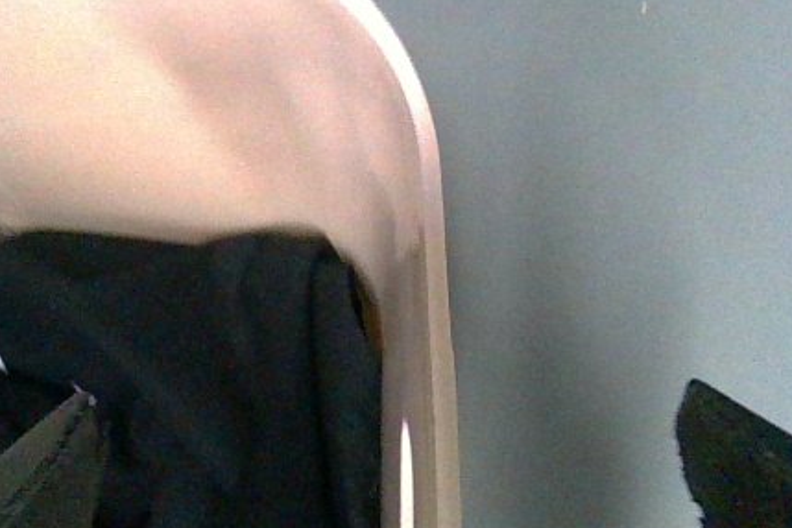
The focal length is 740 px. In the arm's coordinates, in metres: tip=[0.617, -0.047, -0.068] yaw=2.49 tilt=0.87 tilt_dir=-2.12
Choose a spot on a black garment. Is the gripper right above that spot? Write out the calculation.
Black garment: pixel (222, 353)
Spot straight below the gripper: (385, 462)
Offset right in the image: about -0.056 m
Offset up in the image: about 0.035 m
Image right, in the arm's axes = (cos(yaw), sin(yaw)) = (cos(2.49), sin(2.49)) = (-0.795, 0.606)
Image up, in the arm's axes = (-sin(yaw), cos(yaw)) = (-0.606, -0.795)
Move = offset right * image right + offset up * image up = -0.056 * (-0.795, 0.606) + 0.035 * (-0.606, -0.795) = (0.023, -0.062) m
Target = tip + move = (0.617, -0.047) + (0.023, -0.062) = (0.640, -0.109) m
Distance to move = sqrt(0.023^2 + (-0.062)^2) = 0.066 m
Lined up (within 0.02 m)? 0.066 >= 0.02, so no
